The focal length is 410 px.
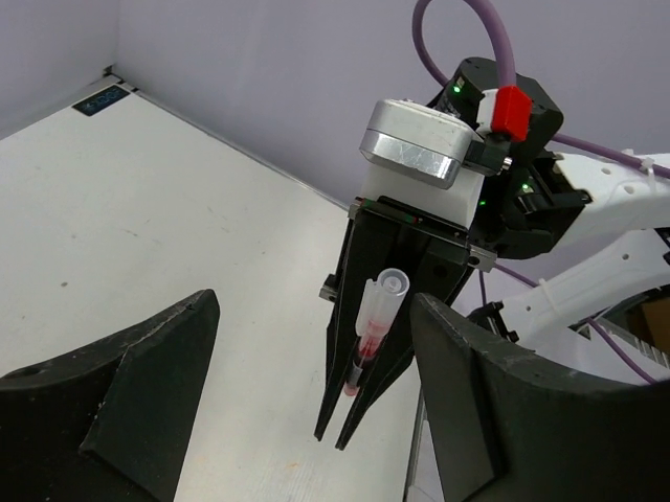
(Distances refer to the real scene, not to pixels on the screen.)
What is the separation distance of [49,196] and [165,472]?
1.883 ft

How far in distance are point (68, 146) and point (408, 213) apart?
606 millimetres

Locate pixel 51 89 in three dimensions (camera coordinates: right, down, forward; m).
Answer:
(-0.451, -0.271, 0.665)

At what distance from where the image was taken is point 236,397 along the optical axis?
487 mm

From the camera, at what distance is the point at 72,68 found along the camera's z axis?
69.0cm

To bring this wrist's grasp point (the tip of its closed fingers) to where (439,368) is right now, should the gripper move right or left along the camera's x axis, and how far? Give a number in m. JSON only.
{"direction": "right", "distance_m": 0.036}

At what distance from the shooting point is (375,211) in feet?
0.686

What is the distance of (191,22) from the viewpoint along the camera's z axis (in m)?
0.698

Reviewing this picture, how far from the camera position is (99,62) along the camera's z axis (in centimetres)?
74.6

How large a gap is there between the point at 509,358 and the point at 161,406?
83mm

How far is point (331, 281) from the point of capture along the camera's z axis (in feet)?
0.934

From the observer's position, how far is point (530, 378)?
7.1 cm

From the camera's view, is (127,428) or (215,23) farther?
(215,23)

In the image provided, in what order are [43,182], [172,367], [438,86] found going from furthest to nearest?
[438,86] → [43,182] → [172,367]

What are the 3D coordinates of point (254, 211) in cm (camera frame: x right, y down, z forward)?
(-12.0, -7.2, 68.7)

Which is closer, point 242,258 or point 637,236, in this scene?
point 637,236

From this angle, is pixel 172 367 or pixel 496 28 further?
pixel 496 28

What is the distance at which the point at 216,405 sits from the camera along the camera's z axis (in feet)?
1.548

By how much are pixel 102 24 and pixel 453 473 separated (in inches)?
33.91

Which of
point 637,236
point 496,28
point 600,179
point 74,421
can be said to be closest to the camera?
point 74,421

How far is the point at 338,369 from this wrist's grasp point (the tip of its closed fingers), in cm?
8.4

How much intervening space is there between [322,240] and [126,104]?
1.399 ft

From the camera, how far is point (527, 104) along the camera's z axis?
0.567 ft

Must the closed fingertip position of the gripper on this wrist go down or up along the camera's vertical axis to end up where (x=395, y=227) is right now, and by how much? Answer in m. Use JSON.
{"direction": "up", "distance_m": 0.030}

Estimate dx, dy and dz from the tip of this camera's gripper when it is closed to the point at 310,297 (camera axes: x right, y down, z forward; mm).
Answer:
(-20, 48, 474)

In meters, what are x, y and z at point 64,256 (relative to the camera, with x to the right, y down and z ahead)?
(-0.327, 0.002, 0.507)

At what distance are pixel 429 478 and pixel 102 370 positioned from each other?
542 millimetres
